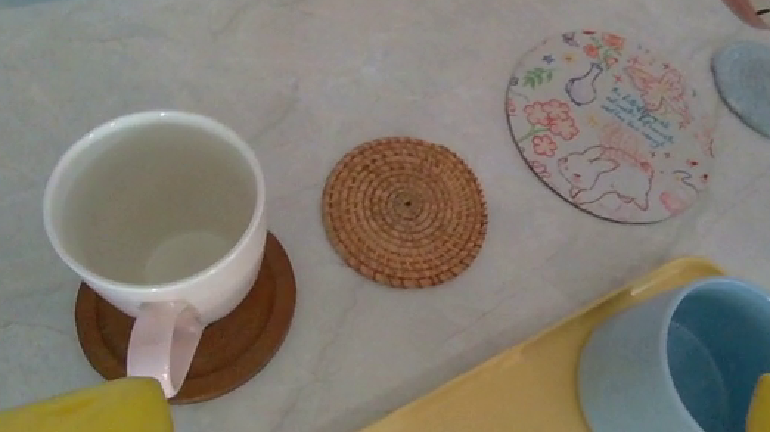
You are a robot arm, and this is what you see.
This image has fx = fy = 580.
In this photo, the way the white cup must go, left or right, to reach the floral coaster seen at [608, 126] is right.
From the white cup seen at [157, 211], the spot where the small grey coaster seen at [766, 90] is lies, in the camera's frame, 428 millimetres right, 99 millimetres up and 220 millimetres forward.
To reach the white cup, the wicker coaster seen at [406, 211] would have to move horizontally in the image, toward the left.
